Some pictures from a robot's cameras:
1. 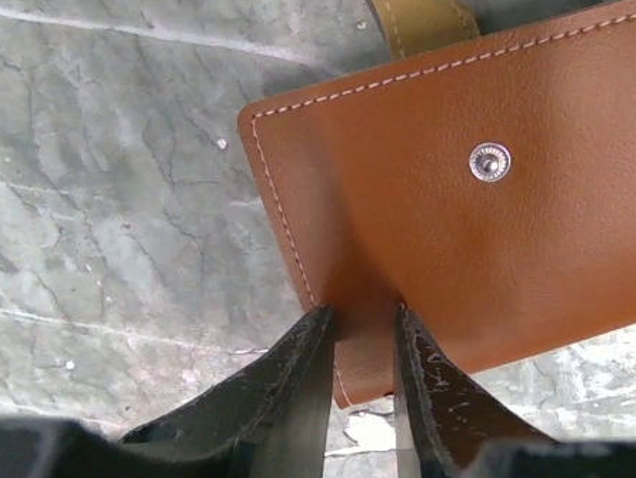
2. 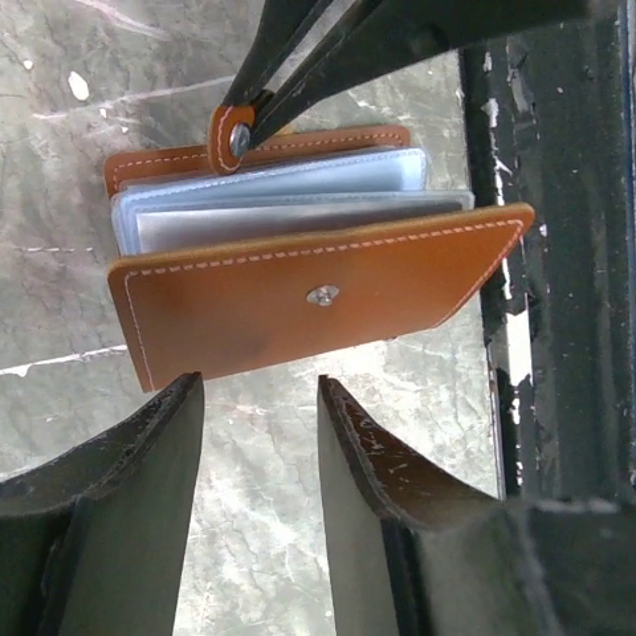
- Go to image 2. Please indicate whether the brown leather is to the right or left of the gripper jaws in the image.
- left
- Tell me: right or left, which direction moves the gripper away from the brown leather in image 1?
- left
